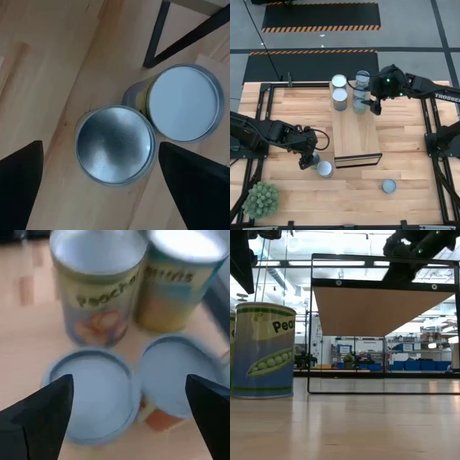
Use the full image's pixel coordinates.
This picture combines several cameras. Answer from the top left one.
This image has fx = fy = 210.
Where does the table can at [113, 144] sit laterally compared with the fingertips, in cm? right 1.3 centimetres
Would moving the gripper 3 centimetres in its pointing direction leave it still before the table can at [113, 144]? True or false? true
